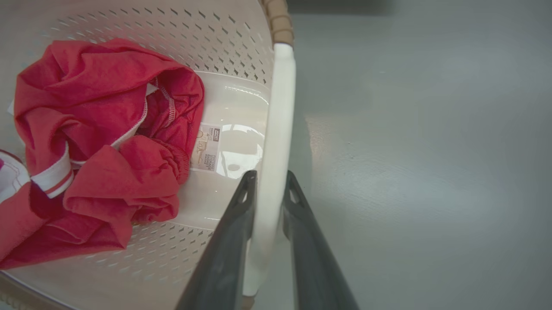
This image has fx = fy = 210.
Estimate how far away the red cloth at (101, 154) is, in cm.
19.7
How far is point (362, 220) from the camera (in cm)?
22.3
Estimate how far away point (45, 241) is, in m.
0.163
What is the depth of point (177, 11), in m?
0.157
